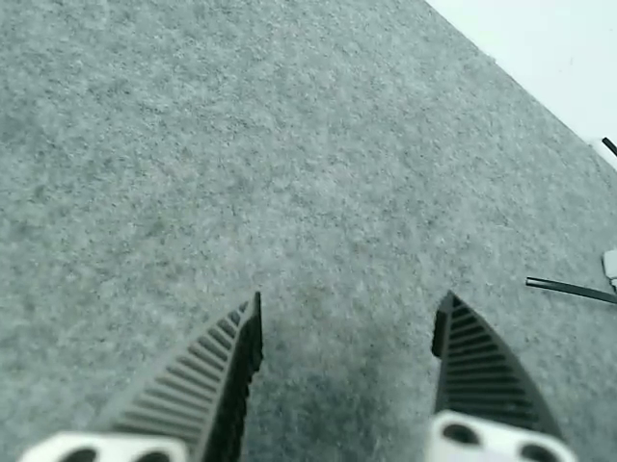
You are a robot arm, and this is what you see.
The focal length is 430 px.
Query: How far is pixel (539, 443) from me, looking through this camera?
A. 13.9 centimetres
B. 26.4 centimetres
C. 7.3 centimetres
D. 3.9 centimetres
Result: C.
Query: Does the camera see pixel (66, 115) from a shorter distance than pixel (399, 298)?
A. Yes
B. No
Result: A.
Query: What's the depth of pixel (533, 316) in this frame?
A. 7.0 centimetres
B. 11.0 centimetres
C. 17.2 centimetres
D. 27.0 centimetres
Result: D.
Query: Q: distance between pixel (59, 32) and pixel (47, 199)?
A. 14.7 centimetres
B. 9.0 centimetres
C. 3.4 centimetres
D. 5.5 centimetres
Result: B.
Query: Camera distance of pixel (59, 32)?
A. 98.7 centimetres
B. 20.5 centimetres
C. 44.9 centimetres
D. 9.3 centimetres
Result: B.
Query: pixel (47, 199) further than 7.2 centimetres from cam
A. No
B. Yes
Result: B.
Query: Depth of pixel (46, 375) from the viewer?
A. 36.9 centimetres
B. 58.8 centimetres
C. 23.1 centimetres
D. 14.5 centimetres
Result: D.
